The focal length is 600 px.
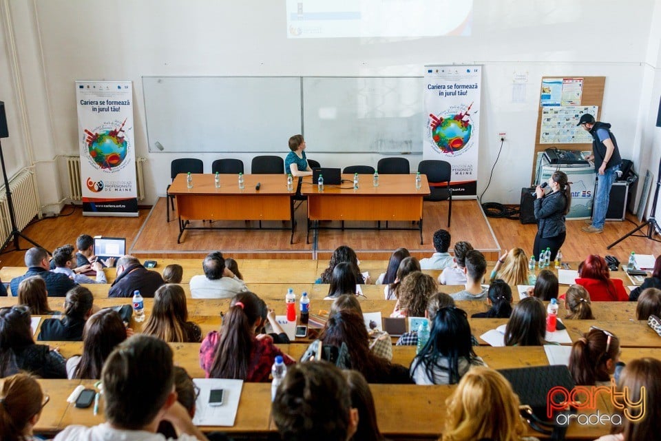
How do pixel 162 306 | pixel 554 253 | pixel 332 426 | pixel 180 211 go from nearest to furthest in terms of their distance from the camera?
pixel 332 426 < pixel 162 306 < pixel 554 253 < pixel 180 211

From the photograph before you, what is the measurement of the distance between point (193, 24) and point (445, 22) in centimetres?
359

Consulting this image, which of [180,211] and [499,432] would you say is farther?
[180,211]

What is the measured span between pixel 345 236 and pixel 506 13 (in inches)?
153

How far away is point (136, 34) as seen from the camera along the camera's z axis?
28.3ft

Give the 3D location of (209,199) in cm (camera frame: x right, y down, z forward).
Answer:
(-160, -28, 803)

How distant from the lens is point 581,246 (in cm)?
809

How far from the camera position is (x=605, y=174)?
27.3ft

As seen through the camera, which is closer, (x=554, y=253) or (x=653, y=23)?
(x=554, y=253)

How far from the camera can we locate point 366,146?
30.2ft

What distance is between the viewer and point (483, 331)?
13.5ft

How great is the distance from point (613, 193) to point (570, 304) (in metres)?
4.92

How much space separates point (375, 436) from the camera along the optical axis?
237cm

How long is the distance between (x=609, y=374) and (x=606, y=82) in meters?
6.71

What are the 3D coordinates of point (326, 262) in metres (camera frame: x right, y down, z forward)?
(-0.05, 0.51, 7.23)

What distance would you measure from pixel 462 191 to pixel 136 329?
20.4 ft

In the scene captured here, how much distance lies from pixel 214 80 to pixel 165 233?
238 cm

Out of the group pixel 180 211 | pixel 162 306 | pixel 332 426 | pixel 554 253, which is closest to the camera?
pixel 332 426

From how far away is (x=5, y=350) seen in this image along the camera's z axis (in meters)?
3.41

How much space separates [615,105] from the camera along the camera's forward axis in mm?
8867

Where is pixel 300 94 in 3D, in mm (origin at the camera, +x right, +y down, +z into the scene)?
(-444, -1862, 8961)

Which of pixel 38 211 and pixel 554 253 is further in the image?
pixel 38 211

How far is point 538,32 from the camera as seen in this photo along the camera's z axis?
8609mm
